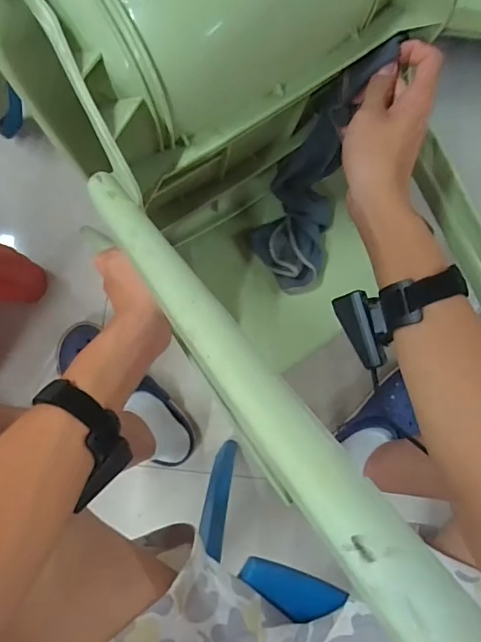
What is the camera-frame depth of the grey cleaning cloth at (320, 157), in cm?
51.4
